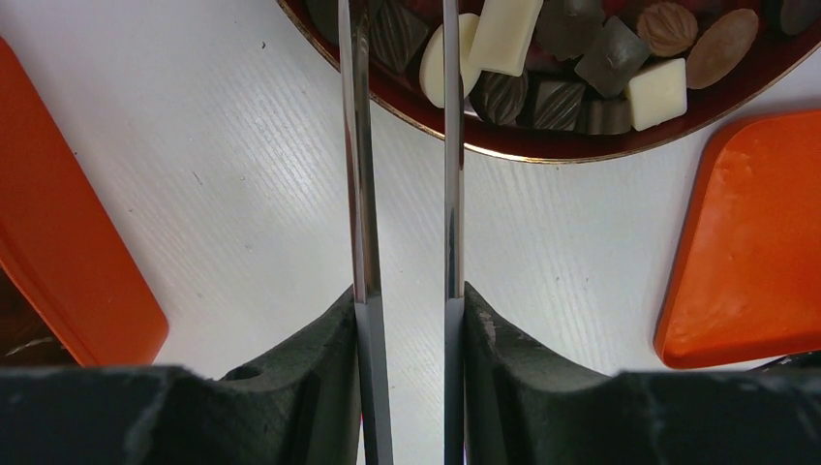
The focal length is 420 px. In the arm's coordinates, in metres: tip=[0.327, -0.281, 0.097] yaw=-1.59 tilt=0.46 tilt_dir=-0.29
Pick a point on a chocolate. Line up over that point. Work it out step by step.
Chocolate: pixel (617, 55)
Going straight down, the gripper lands at: (392, 200)
Gap right in the image ~ 0.101 m
Gap up in the image ~ 0.073 m
Image right, in the arm's axes = (cos(yaw), sin(yaw)) = (cos(-1.59), sin(-1.59)) = (-0.019, -1.000)
Image up, in the arm's axes = (-sin(yaw), cos(yaw)) = (1.000, -0.019)
Move = gap right * image right + gap up * image up = 0.101 * (-0.019, -1.000) + 0.073 * (1.000, -0.019) = (0.071, -0.102) m
New position = tip + move = (0.327, -0.281) + (0.071, -0.102) = (0.398, -0.383) m
Distance to move = sqrt(0.071**2 + (-0.102)**2) = 0.124 m
Already lined up (within 0.02 m)? 0.124 >= 0.02, so no
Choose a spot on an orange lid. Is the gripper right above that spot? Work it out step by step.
Orange lid: pixel (743, 305)
Going straight down, the gripper lands at: (392, 200)
Gap right in the image ~ 0.248 m
Gap up in the image ~ -0.093 m
Image right, in the arm's axes = (cos(yaw), sin(yaw)) = (cos(-1.59), sin(-1.59)) = (-0.019, -1.000)
Image up, in the arm's axes = (-sin(yaw), cos(yaw)) = (1.000, -0.019)
Move = gap right * image right + gap up * image up = 0.248 * (-0.019, -1.000) + (-0.093) * (1.000, -0.019) = (-0.098, -0.246) m
New position = tip + move = (0.327, -0.281) + (-0.098, -0.246) = (0.229, -0.527) m
Distance to move = sqrt((-0.098)**2 + (-0.246)**2) = 0.265 m
Lined up (within 0.02 m)? 0.265 >= 0.02, so no
